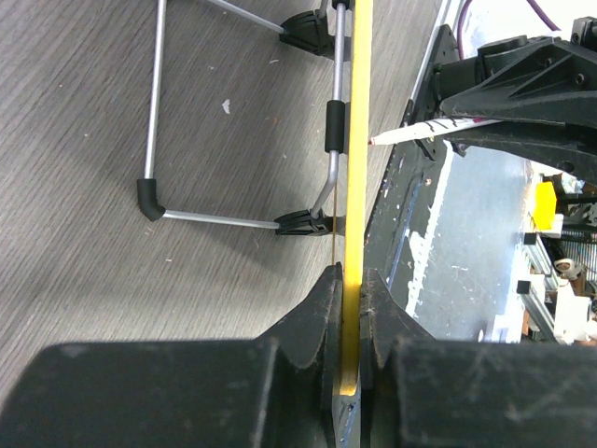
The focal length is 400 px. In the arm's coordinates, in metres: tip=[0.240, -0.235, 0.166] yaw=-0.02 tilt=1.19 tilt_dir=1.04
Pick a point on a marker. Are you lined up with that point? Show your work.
Marker: at (446, 125)
Spot straight below the gripper: (153, 266)
Offset right in the picture ≈ 0.112 m
Offset up in the picture ≈ 0.088 m
Picture right, in the arm's axes = (cos(yaw), sin(yaw)) = (cos(-0.02), sin(-0.02)) = (1.000, -0.020)
Picture up, in the arm's axes = (-sin(yaw), cos(yaw)) = (0.020, 1.000)
Move = offset right × picture right + offset up × picture up = 0.112 × (1.000, -0.020) + 0.088 × (0.020, 1.000) = (0.114, 0.086) m
New position = tip + move = (0.240, -0.235) + (0.114, 0.086) = (0.354, -0.149) m
Distance to move = √(0.114² + 0.086²) = 0.143 m
Lined up (within 0.02 m)? 0.143 ≥ 0.02, so no
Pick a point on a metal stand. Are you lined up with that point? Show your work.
Metal stand: at (303, 30)
Spot straight below the gripper: (153, 266)
Offset right in the picture ≈ 0.100 m
Offset up in the picture ≈ 0.187 m
Picture right, in the arm's axes = (cos(yaw), sin(yaw)) = (cos(-0.02), sin(-0.02)) = (1.000, -0.020)
Picture up, in the arm's axes = (-sin(yaw), cos(yaw)) = (0.020, 1.000)
Move = offset right × picture right + offset up × picture up = 0.100 × (1.000, -0.020) + 0.187 × (0.020, 1.000) = (0.104, 0.185) m
New position = tip + move = (0.240, -0.235) + (0.104, 0.185) = (0.344, -0.050) m
Distance to move = √(0.104² + 0.185²) = 0.212 m
Lined up (within 0.02 m)? 0.212 ≥ 0.02, so no
